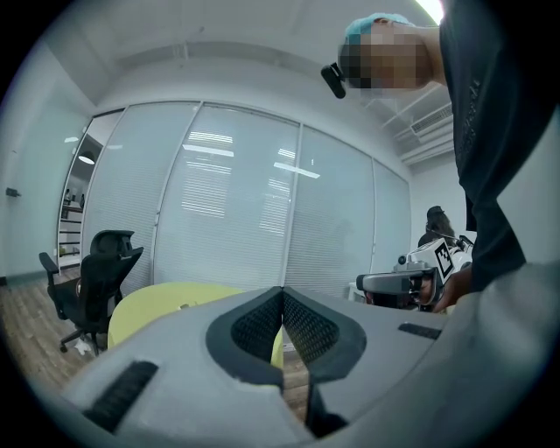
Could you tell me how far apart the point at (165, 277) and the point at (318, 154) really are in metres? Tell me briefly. The point at (165, 277) and the point at (318, 154) sit about 1.82 m from each other.
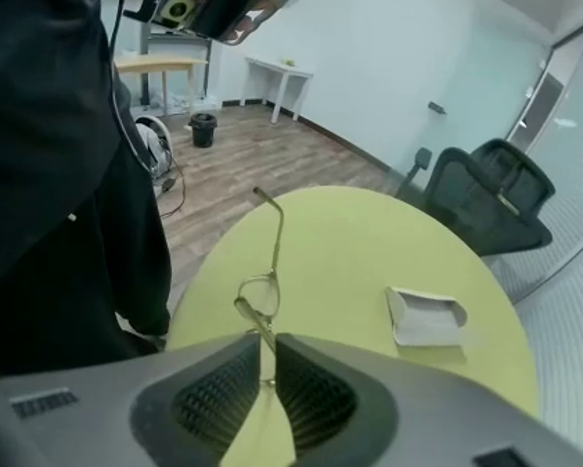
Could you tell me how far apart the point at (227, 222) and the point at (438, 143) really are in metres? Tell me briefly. The point at (227, 222) and the point at (438, 143) sit about 2.42 m from each other.
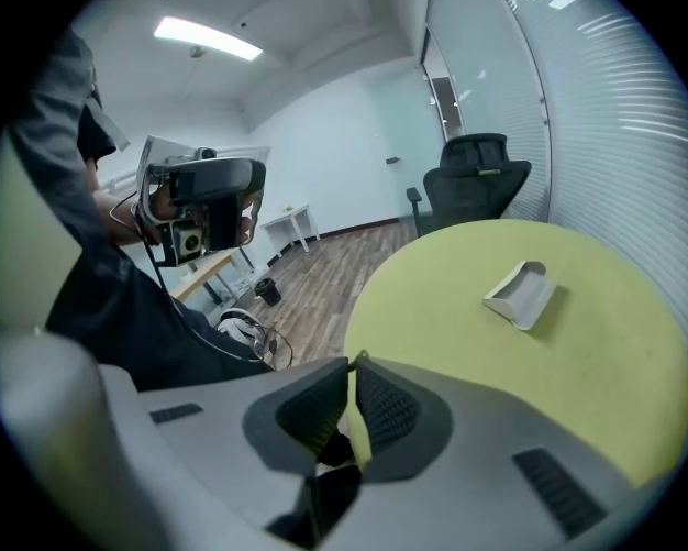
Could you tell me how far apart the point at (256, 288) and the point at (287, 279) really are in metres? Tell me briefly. The point at (256, 288) and the point at (287, 279) sit about 0.56 m from each other.
